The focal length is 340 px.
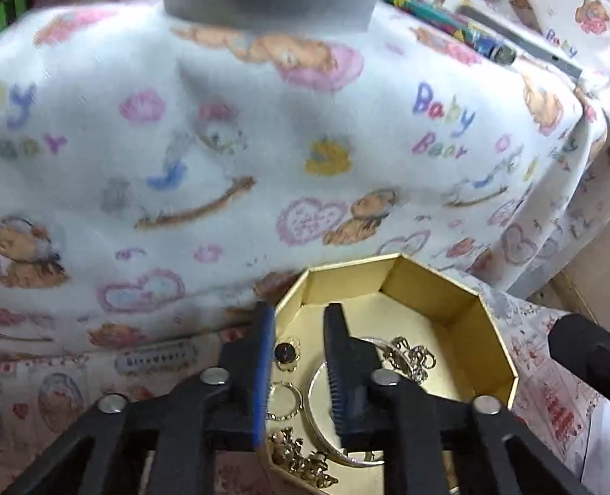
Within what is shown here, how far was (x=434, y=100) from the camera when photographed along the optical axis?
0.303ft

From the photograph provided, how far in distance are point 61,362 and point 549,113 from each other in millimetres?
278

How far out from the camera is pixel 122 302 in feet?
0.402

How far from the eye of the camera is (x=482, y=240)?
212mm

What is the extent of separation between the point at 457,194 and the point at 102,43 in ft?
0.485

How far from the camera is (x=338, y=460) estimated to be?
0.448ft

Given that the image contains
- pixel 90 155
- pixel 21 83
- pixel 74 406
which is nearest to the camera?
pixel 21 83

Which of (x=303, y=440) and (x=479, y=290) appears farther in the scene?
(x=479, y=290)

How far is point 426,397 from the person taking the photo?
7.2 centimetres

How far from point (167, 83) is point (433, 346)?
182mm

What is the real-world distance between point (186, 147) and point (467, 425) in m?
0.099

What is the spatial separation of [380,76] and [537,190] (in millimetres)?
179

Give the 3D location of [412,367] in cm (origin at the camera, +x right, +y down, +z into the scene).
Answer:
(5.8, 6.6, 16.9)

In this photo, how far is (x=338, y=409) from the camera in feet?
0.257

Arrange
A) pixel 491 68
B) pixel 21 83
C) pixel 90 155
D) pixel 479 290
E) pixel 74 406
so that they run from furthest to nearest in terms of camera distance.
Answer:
pixel 479 290
pixel 74 406
pixel 491 68
pixel 90 155
pixel 21 83

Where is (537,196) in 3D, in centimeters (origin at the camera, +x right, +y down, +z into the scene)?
(16.3, -3.3, 19.4)

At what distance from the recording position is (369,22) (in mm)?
98

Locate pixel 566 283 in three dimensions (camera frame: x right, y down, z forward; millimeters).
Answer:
(267, 42, 268)

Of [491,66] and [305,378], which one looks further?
[305,378]

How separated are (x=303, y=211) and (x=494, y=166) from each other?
0.089 m

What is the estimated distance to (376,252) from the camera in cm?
17.0

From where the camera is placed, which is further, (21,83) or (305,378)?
(305,378)

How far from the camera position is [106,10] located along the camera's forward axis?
0.074m
